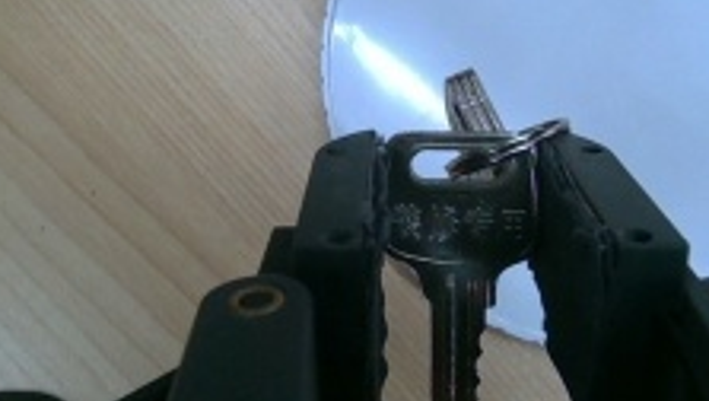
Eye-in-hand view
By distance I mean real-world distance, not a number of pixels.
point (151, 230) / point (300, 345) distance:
0.16 meters
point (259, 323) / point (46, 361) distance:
0.17 meters
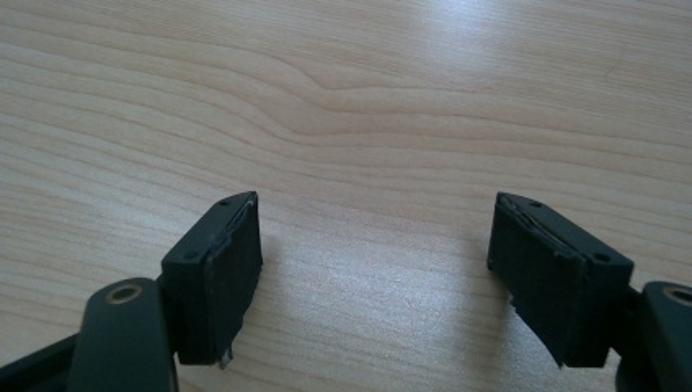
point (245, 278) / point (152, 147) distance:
0.08 meters
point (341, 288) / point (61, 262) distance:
0.09 meters
